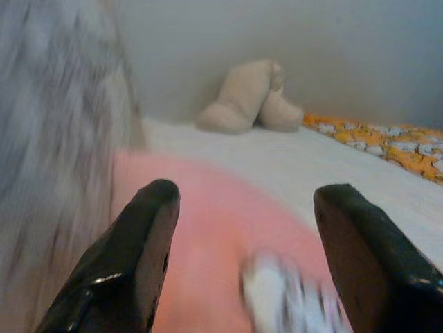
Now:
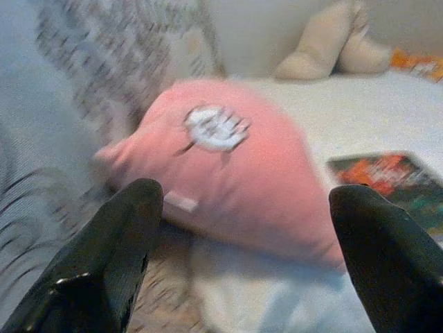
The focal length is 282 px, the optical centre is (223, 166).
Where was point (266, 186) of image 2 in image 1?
out of view
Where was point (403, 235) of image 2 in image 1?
on the gripper
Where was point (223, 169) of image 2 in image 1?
out of view
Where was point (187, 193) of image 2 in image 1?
out of view
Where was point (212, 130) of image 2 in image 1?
out of view
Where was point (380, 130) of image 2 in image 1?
hidden
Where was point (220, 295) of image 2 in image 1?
out of view
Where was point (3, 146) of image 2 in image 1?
out of view
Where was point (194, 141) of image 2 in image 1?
out of view
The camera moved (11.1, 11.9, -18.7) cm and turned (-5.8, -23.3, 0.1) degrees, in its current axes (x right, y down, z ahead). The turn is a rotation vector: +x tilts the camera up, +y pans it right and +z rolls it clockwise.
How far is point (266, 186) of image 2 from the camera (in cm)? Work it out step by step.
Same point in image 1: out of view, so can't triangulate
Depth by eye ≈ 28.2 cm
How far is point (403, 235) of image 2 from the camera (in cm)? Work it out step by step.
Same point in image 1: it moves with the camera, so can't triangulate
Depth by eye ≈ 6.6 cm
